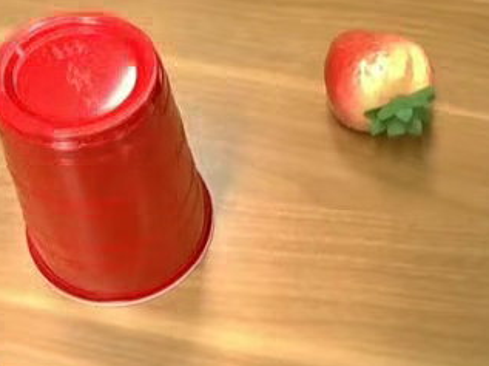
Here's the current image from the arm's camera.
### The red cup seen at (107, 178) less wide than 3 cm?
No.

